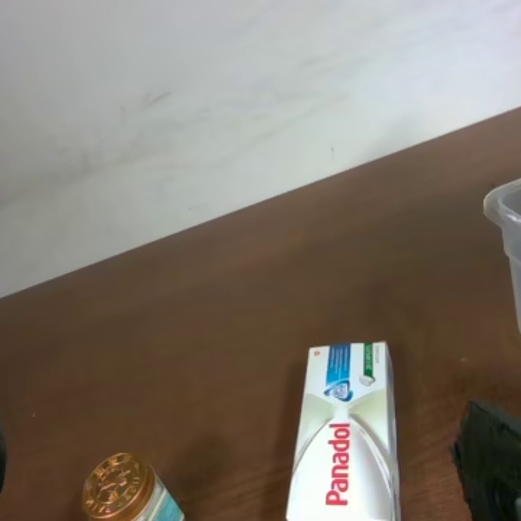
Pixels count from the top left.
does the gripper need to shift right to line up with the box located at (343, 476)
yes
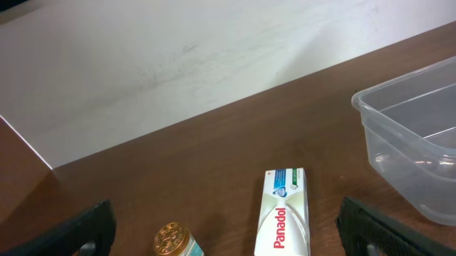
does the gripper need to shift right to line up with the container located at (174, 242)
no
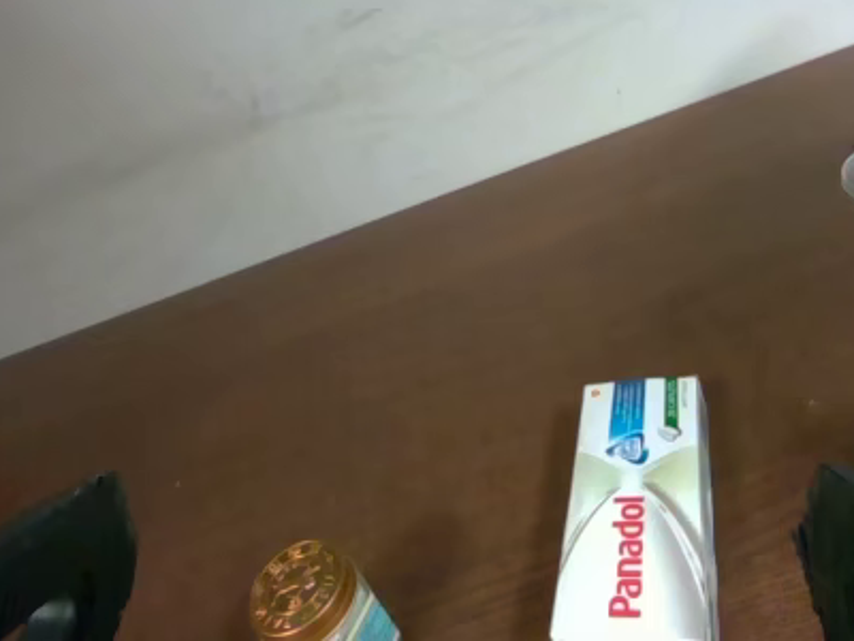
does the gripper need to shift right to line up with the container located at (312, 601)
no
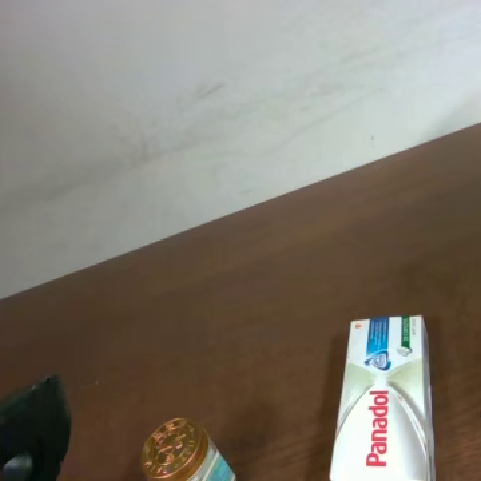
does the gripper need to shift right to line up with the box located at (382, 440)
yes
